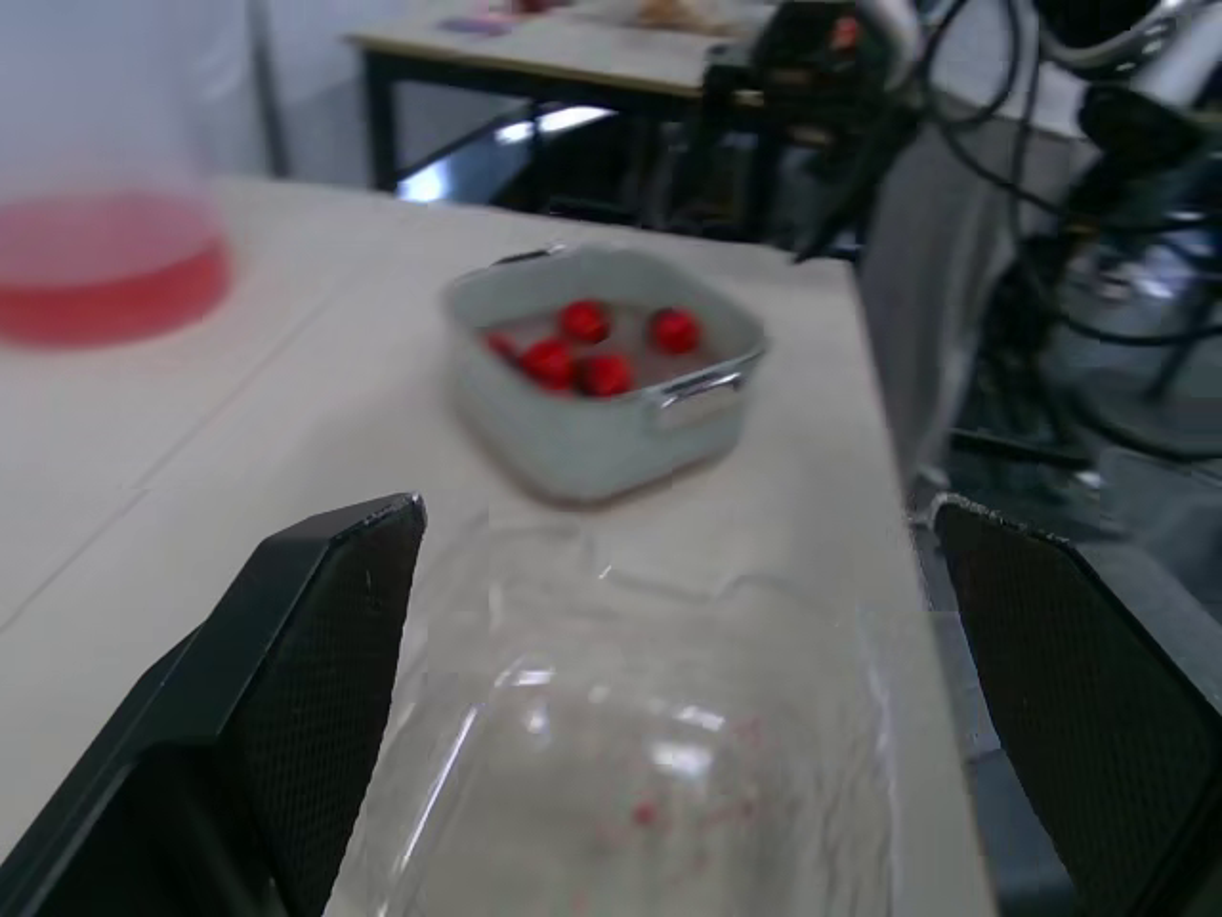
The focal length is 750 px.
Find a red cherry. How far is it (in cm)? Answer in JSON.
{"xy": [583, 319], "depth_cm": 45.5}
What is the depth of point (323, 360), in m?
0.485
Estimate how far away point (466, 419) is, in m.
0.441
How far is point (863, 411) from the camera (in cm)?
49.5
